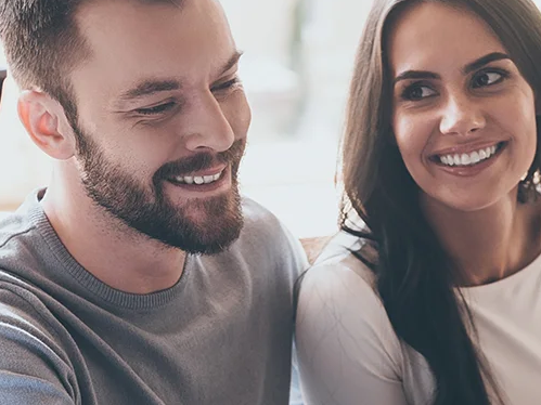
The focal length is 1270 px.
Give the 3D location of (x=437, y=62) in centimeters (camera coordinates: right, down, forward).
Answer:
(22, -18, 166)

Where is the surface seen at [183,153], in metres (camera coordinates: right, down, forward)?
(-0.10, -0.05, 1.43)

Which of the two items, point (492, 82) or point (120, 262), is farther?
point (492, 82)

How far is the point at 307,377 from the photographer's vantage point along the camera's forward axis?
1586 millimetres

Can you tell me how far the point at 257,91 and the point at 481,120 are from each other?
1.51 metres

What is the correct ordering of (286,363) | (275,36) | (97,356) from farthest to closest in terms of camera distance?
(275,36) → (286,363) → (97,356)

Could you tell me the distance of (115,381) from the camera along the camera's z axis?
1375 millimetres

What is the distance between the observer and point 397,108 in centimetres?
170

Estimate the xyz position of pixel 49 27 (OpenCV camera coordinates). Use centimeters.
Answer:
(-24, -19, 142)

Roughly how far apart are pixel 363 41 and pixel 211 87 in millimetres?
350

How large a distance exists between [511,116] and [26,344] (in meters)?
0.75

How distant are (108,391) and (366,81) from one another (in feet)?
1.92

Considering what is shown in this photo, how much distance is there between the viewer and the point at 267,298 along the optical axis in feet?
5.25

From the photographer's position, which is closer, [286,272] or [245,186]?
[286,272]

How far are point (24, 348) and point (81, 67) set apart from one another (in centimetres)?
33

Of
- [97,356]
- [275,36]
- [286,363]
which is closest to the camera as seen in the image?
[97,356]

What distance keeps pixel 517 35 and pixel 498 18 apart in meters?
0.04

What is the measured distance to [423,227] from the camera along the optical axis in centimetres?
172

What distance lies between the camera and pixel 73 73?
4.65 feet

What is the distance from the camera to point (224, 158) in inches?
57.5

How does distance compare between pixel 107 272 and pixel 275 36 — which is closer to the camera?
pixel 107 272

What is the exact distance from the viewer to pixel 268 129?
10.4 ft

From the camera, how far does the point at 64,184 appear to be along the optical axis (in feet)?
4.74
